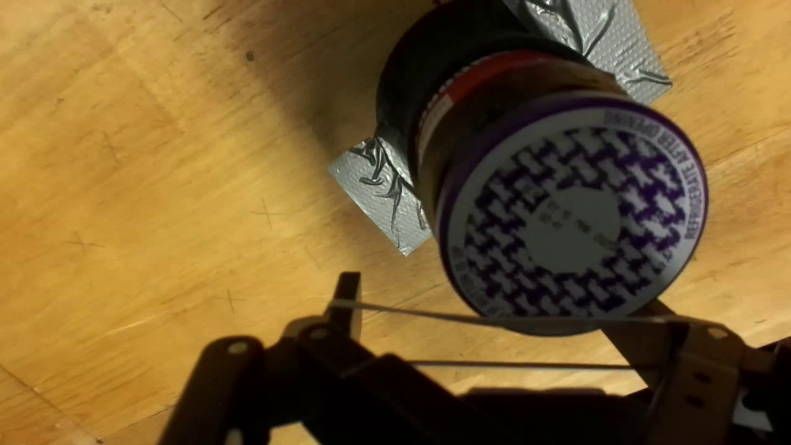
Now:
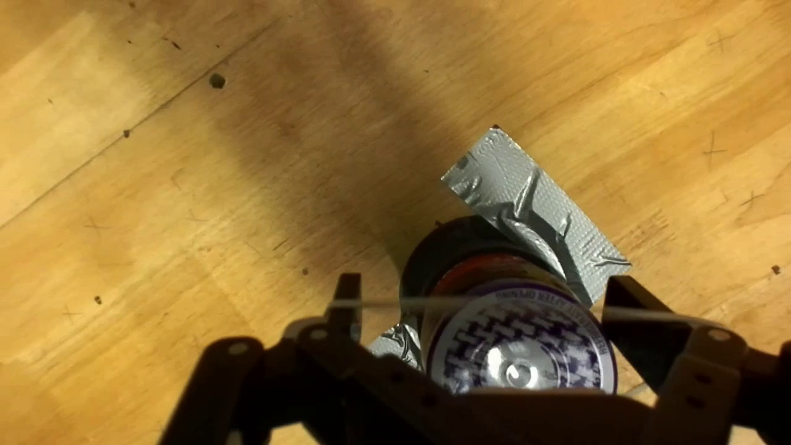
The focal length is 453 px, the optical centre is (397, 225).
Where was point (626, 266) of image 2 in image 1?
[665, 85]
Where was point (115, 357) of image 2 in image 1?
[1, 152]
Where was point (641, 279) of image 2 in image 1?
[676, 105]
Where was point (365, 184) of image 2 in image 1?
out of view
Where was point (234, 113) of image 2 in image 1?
out of view
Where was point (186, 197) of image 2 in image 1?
out of view
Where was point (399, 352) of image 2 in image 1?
[370, 173]
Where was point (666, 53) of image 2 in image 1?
out of view
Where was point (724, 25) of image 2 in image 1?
out of view
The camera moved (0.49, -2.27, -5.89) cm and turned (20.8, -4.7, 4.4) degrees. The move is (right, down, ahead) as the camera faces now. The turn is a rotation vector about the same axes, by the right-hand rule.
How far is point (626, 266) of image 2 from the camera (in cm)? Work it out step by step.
In image 1: (665, 85)
Lens distortion: small
Corrected for the turn = (665, 85) rotated by (-20.8, 4.7, -4.4) degrees = (697, 230)
Shift in x = 697 - 626 = 71 px
Pixels from centre = 697 - 397 = 300 px
Depth = (focal length · move right - pixels from centre · move ahead) / shift = (453 · 0.49 - 300 · (-5.89)) / 71 = (221.97 - (-1767)) / 71 = 1988.97 / 71 = 28.0 cm
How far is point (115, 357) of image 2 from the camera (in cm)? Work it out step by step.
In image 1: (1, 152)
Lens distortion: small
Corrected for the turn = (1, 152) rotated by (-20.8, 4.7, -4.4) degrees = (58, 346)
Shift in x = 58 - 115 = -57 px
Pixels from centre = 58 - 397 = -339 px
Depth = (focal length · move right - pixels from centre · move ahead) / shift = (453 · 0.49 - (-339) · (-5.89)) / (-57) = (221.97 - 1996.71) / (-57) = -1774.74 / (-57) = 31.1 cm
